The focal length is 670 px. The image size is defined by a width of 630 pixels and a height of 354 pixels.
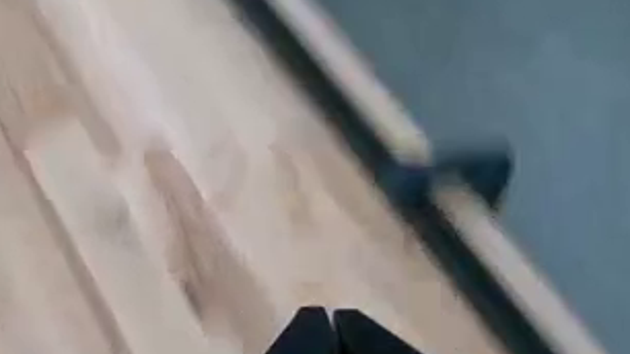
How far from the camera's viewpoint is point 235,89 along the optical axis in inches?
18.62

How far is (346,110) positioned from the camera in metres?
0.452

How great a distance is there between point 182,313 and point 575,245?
1032mm

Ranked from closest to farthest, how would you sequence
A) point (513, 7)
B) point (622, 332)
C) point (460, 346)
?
point (460, 346), point (622, 332), point (513, 7)

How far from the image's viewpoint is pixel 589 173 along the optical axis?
1.325 m

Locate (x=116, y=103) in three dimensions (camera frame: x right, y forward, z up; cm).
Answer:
(-14.3, 47.3, 5.2)

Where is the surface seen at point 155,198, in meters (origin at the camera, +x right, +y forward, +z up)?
(-0.107, 0.442, -0.015)

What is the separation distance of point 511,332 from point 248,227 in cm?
17.3

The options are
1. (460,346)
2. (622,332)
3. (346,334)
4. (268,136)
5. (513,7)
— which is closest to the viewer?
(346,334)

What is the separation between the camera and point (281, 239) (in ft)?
1.399

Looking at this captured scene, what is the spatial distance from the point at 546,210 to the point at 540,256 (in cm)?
9.3

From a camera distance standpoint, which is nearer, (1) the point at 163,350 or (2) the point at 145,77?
(1) the point at 163,350

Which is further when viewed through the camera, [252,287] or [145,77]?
[145,77]

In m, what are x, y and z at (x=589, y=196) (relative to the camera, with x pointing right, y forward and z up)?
(0.524, 1.306, -0.040)

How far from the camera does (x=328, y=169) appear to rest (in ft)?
1.457

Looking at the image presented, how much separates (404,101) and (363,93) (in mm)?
971

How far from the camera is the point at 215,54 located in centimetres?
48.6

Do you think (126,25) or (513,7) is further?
(513,7)

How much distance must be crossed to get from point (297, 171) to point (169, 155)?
0.089 m

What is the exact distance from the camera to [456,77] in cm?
142.7

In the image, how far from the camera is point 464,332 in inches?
15.62

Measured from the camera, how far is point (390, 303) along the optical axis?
1.332 feet

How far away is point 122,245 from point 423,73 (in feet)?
3.600
